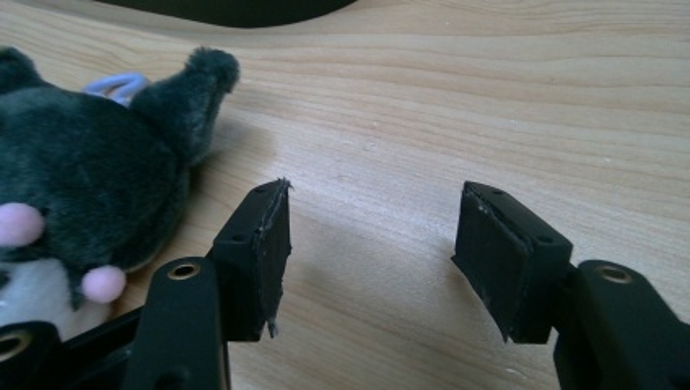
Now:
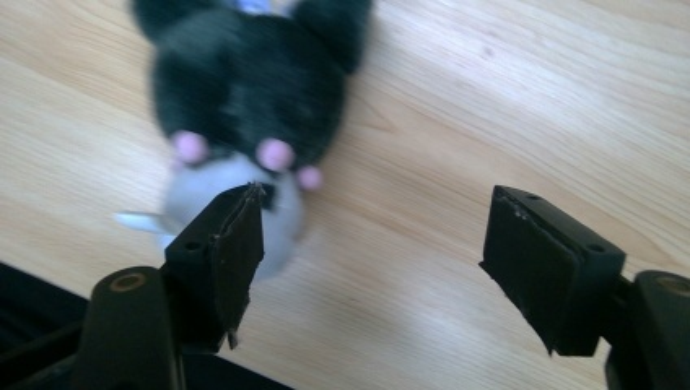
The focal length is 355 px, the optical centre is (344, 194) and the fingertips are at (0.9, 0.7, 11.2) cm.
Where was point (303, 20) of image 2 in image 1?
[136, 106]
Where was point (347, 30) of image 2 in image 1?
[177, 109]
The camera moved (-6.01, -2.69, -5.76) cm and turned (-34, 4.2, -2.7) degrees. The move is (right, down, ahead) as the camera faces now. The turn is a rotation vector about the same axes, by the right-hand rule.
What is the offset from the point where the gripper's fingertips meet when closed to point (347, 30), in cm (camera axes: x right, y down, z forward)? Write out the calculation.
Match in image 1: (177, 109)
Lens distortion: small
Corrected for the turn = (177, 109) rotated by (34, -4.2, 2.7) degrees = (68, -223)
Shift in x = 68 − 347 = -279 px
Pixels from centre = 68 − 344 = -276 px
Depth = (focal length × move right − pixels from centre × move ahead) / shift = (355 × (-6.01) − (-276) × (-5.76)) / (-279) = (-2133.55 − 1589.76) / (-279) = -3723.31 / (-279) = 13.3 cm
Right of the camera = (x − centre x) × depth / focal length = (347 − 344) × 13.3 / 355 = 0.1 cm
Down from the camera = (y − centre y) × depth / focal length = (30 − 194) × 13.3 / 355 = -6.1 cm
From the fingertips = (right, down, depth) − fingertips = (0.1, -6.1, 13.3) − (0.9, 0.7, 11.2) = (-0.8, -6.8, 2.1) cm
Between the fingers? no
